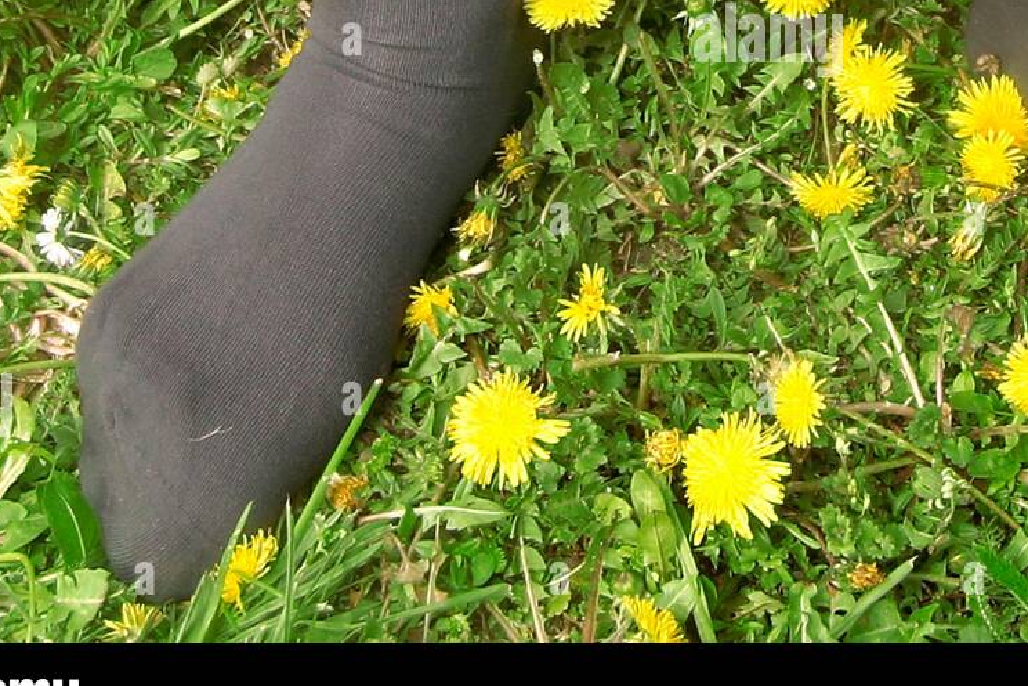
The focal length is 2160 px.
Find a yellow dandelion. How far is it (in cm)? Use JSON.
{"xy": [733, 475], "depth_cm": 68.6}
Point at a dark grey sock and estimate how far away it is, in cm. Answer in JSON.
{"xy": [365, 76], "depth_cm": 76.1}
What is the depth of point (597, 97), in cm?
81.2
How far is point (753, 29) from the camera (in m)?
0.82
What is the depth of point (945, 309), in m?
0.77
